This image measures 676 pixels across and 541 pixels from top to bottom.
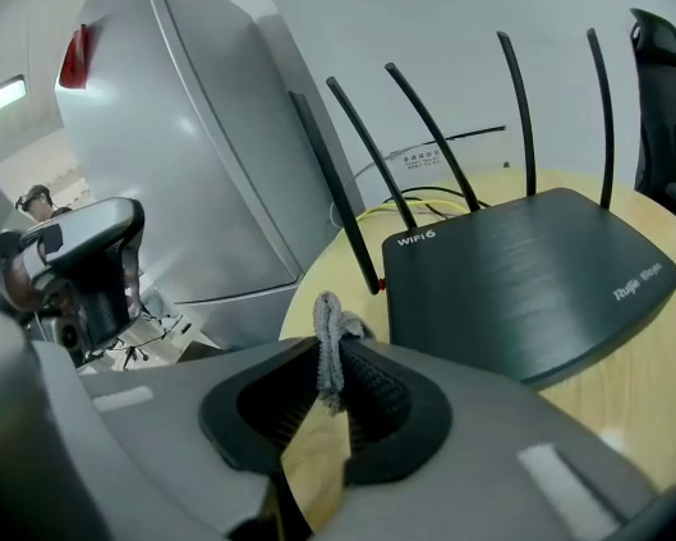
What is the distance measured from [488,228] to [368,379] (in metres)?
0.158

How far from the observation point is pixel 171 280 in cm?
39.1

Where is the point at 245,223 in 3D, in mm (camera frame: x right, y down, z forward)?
(-138, -68, 265)

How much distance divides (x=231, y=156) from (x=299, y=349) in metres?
0.271

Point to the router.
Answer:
(528, 282)

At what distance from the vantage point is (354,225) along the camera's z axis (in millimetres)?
151

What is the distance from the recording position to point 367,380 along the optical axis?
0.084 meters

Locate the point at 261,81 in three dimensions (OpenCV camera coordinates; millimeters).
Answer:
(-196, -469, 328)

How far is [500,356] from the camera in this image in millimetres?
76

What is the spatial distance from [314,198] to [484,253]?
473mm

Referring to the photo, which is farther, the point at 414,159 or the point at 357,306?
the point at 414,159

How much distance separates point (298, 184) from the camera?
1.435 feet

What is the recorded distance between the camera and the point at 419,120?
32.0 centimetres

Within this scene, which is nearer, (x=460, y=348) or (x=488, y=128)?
(x=460, y=348)

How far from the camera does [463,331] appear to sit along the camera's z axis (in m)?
0.095

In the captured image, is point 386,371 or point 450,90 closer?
point 386,371

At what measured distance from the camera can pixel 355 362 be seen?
9.3 centimetres

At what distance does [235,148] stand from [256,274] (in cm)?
21.2
